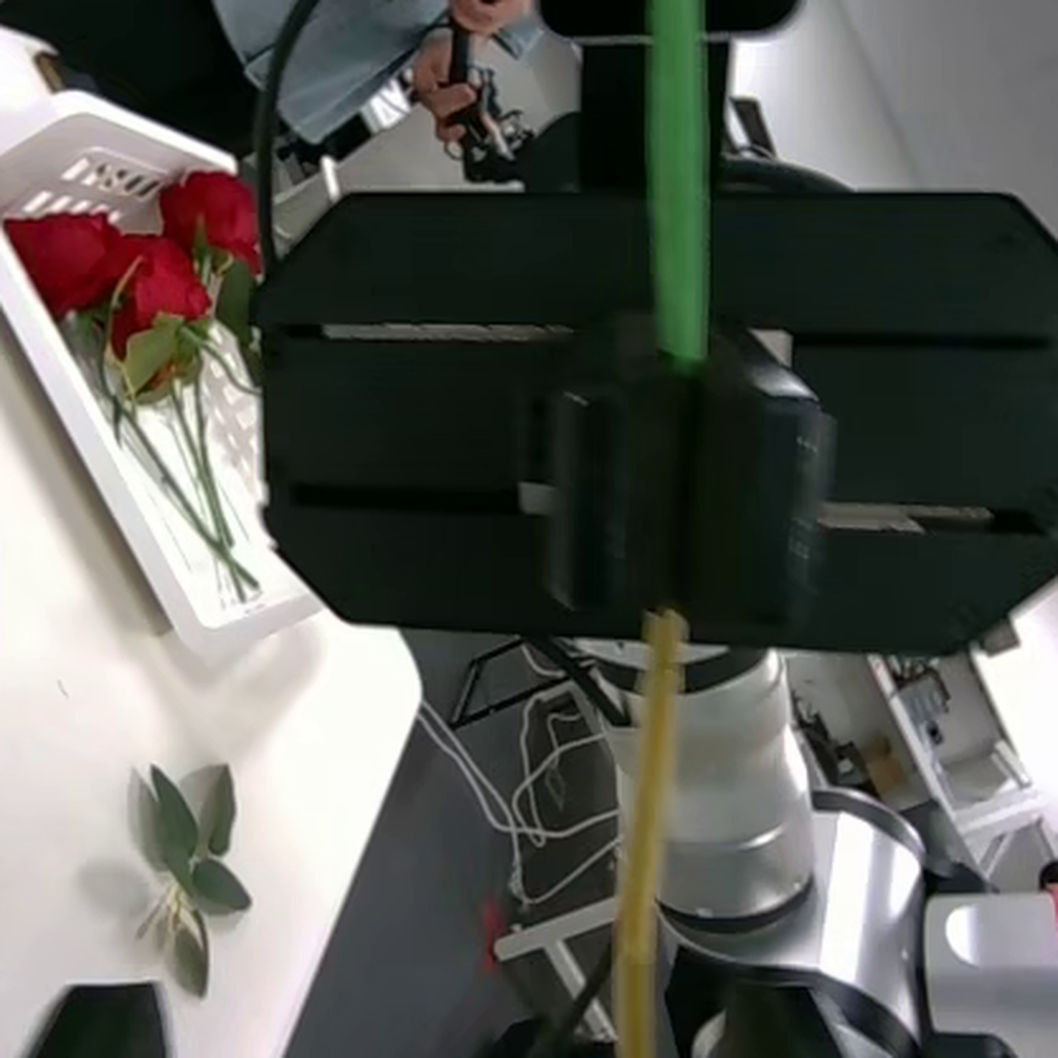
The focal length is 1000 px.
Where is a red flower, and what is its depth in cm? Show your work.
Location: (64, 260)
Opposite edges: (28, 275), (116, 229)
Apparent size = sqrt((116 - 28)^2 + (275 - 229)^2) = 99 px
True size: about 6.7 cm
Depth = focal length * true size / apparent size = 1000 * 6.7 / 99 = 67.7 cm
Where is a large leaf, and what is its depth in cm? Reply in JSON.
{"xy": [211, 886], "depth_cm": 58.1}
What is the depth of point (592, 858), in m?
3.18
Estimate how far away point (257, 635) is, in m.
0.65
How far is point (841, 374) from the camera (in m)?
0.14
